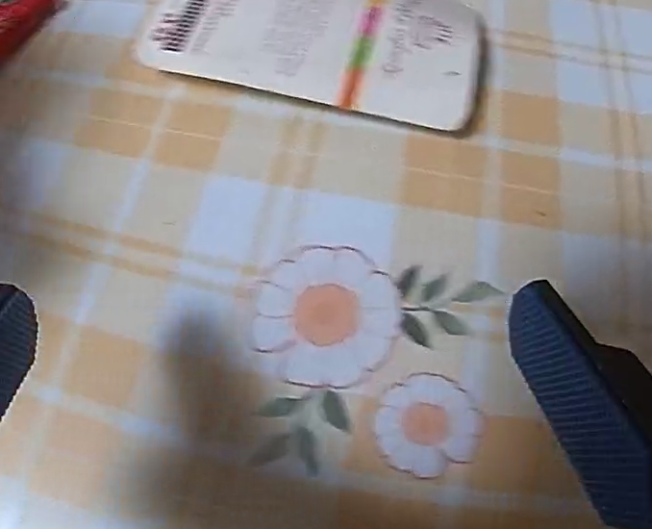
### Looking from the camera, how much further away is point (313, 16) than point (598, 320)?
Around 0.028 metres.

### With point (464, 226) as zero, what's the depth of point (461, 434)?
Around -0.023 metres.

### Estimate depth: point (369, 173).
Around 0.174 metres.

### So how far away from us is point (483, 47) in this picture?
Around 0.193 metres.

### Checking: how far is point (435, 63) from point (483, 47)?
Around 0.032 metres.

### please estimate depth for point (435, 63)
Around 0.174 metres.

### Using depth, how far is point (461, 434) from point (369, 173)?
Around 0.080 metres.

